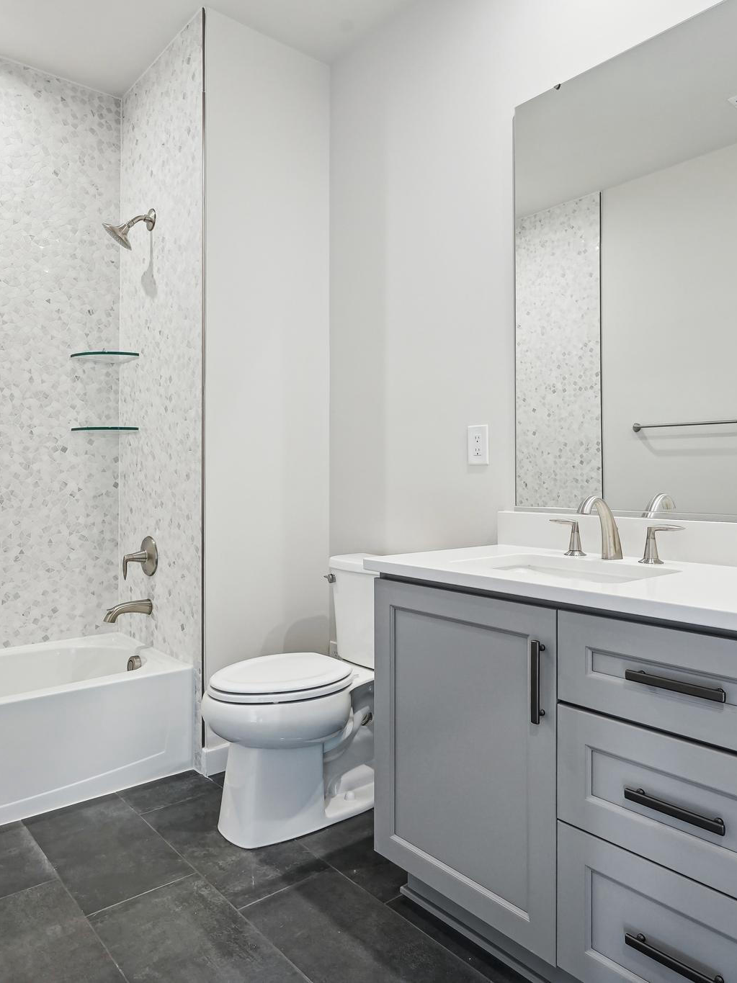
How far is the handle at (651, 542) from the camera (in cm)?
156.0
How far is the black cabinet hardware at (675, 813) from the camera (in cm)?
107.1
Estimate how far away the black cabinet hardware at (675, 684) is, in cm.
106.9
